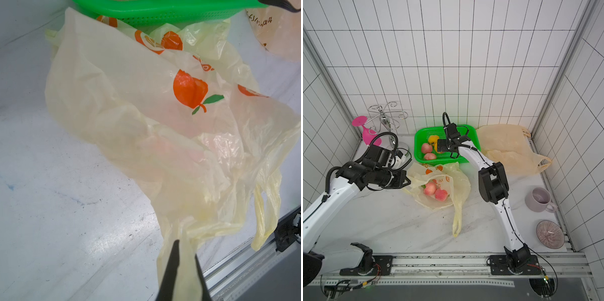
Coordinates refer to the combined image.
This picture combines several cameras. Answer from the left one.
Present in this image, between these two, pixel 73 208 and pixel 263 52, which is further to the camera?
pixel 263 52

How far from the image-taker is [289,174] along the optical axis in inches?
16.45

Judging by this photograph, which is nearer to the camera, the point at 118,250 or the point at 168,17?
the point at 168,17

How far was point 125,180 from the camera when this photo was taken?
0.29 meters

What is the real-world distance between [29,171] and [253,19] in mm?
504

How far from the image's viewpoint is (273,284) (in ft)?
1.32

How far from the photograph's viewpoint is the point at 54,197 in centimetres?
26.0

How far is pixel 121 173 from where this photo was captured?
11.27 inches

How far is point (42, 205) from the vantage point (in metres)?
0.26

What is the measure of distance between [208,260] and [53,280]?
0.894 ft

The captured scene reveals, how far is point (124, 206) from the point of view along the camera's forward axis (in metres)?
0.29

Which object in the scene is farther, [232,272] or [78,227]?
[232,272]

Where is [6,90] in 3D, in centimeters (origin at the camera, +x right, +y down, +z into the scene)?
(-17.5, -6.9, 24.1)

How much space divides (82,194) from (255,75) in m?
0.43

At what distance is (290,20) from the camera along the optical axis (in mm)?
327

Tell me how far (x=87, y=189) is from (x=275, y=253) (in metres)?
0.49

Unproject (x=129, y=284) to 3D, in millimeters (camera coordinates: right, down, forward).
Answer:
(-33, 211, 293)
